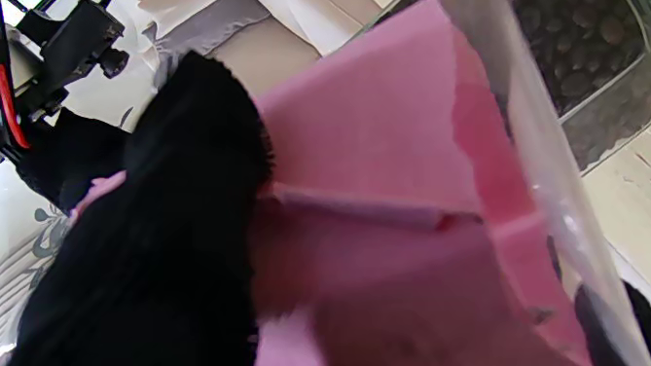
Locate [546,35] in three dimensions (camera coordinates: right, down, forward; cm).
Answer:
(8.2, -5.4, 19.8)

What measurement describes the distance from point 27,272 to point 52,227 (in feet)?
0.245

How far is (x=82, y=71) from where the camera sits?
290 millimetres

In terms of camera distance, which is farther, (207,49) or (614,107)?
(207,49)

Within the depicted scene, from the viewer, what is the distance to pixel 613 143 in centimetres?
22.2

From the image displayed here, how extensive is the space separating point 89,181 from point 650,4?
0.859 feet

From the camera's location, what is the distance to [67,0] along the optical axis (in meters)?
1.096

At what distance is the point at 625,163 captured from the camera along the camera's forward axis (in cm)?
33.2

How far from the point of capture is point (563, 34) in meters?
0.197

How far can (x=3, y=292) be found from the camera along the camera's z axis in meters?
0.820

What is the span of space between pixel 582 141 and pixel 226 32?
759 millimetres

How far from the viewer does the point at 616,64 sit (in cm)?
19.7

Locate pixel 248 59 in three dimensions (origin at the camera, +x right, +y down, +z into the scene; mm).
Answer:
(-112, -181, 826)

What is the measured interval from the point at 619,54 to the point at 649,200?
0.618 feet

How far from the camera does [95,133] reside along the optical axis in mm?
295
